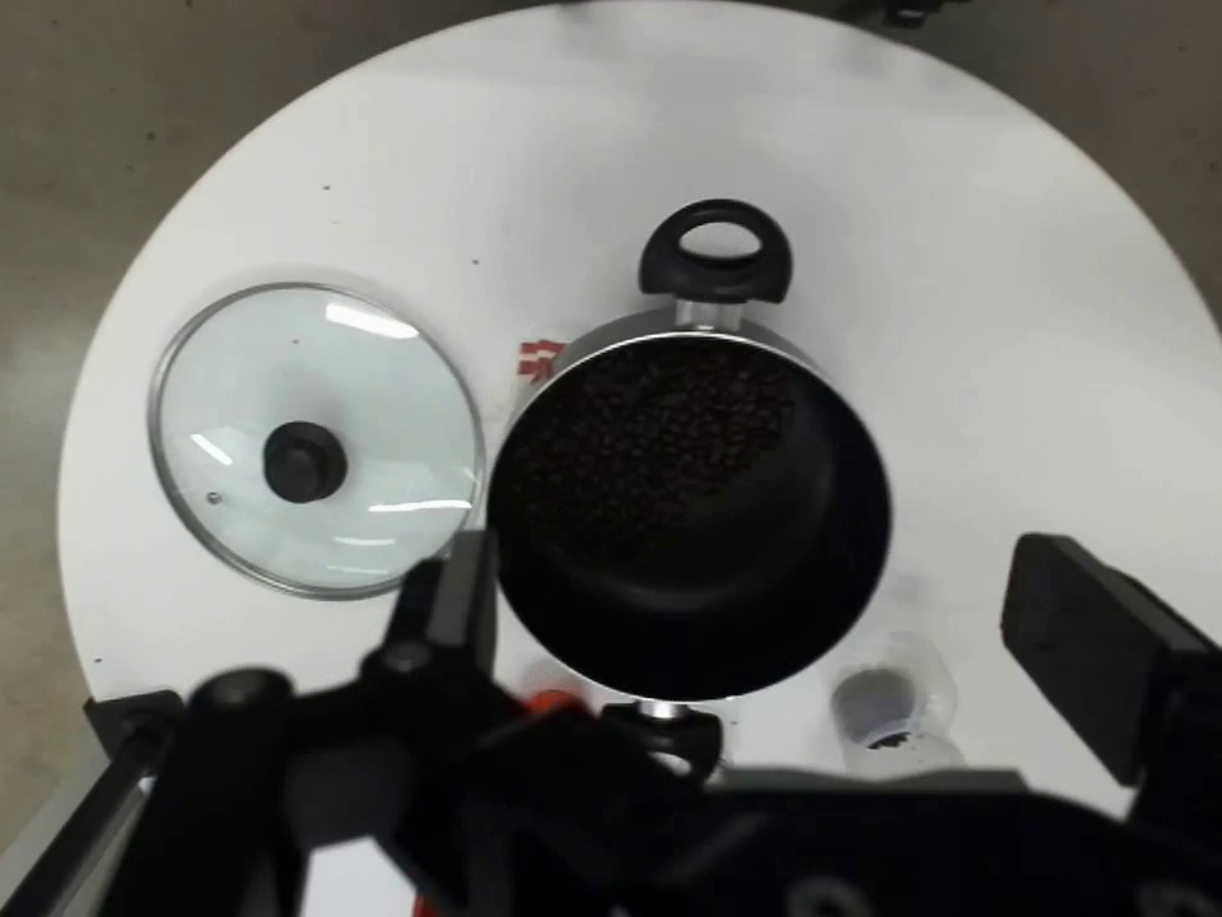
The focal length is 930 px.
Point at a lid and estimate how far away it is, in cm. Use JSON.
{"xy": [306, 451], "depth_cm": 62.9}
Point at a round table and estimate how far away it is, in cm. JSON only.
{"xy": [1030, 331], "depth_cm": 61.9}
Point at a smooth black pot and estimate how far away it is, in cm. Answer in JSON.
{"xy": [745, 549], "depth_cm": 66.1}
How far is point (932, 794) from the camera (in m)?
0.097
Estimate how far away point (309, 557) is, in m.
0.717
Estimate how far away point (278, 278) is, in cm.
64.1
